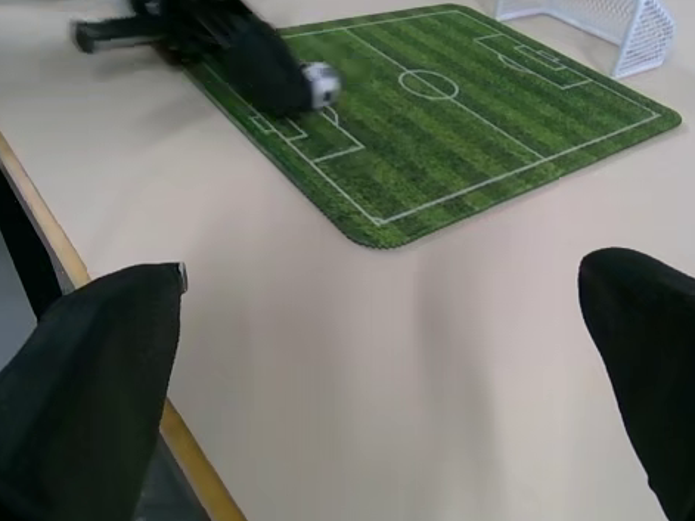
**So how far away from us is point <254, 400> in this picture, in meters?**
roughly 0.169m

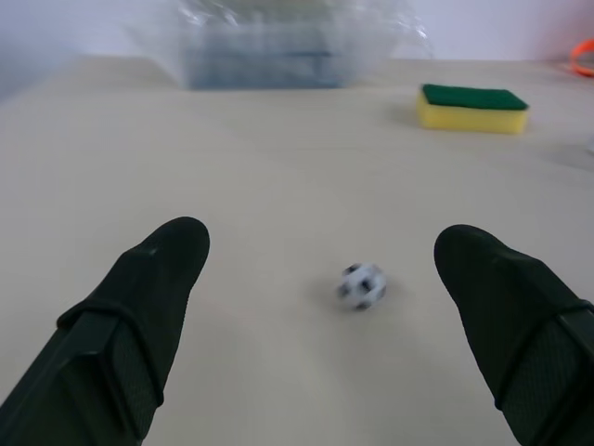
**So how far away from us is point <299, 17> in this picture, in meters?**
roughly 0.461m

